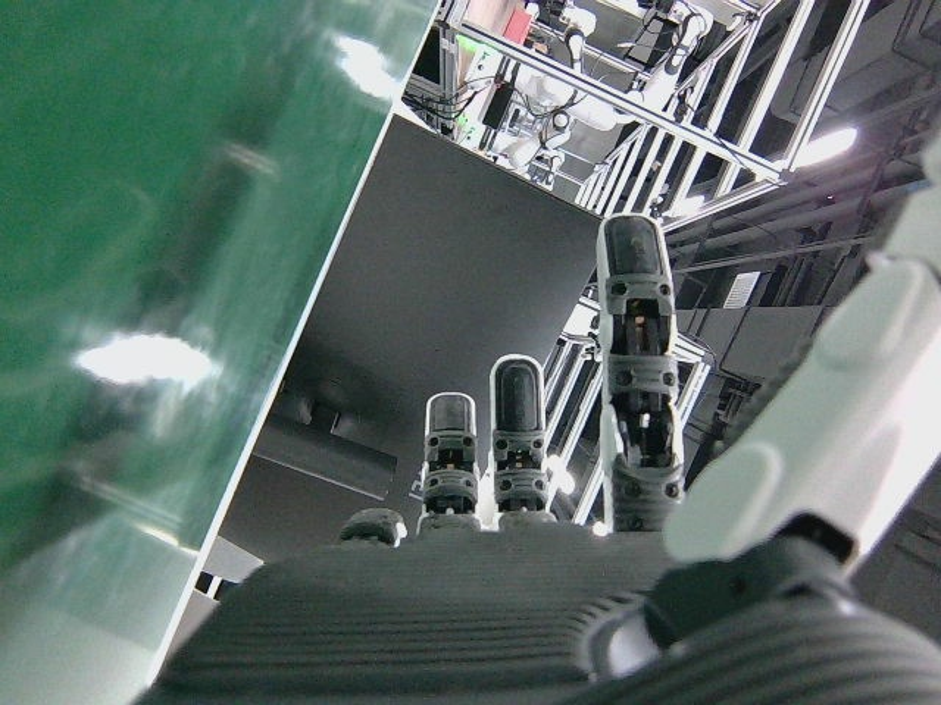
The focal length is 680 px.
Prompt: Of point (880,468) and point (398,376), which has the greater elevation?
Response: It's point (880,468).

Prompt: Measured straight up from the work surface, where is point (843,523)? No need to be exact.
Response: It's 4 in up.

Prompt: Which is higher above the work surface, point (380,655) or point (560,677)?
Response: It's point (560,677).

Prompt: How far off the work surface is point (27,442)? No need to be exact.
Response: Its height is 0 in.

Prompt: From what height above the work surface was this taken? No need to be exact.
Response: The camera is at 2 in.

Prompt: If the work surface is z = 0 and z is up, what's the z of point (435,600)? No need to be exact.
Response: Its height is 2 in.

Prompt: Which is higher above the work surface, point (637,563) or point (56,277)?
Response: Point (637,563) is higher.

